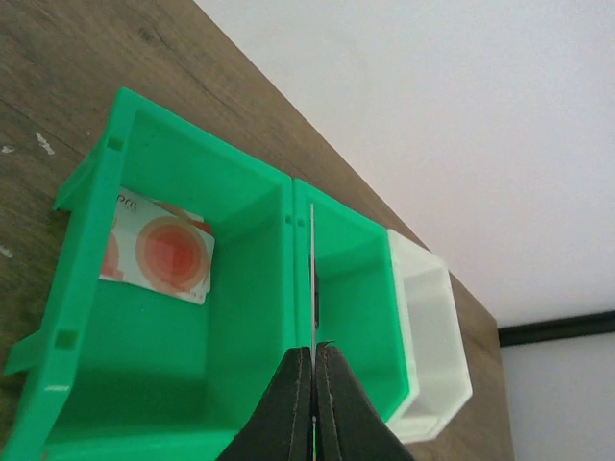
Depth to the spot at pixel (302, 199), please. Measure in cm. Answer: 26cm
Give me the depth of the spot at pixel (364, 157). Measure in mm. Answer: 488mm
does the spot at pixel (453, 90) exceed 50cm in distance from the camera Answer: no
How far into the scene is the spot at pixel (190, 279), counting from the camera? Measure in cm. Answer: 26cm
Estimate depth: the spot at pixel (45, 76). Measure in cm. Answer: 24cm
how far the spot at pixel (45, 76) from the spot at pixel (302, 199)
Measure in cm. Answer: 18cm
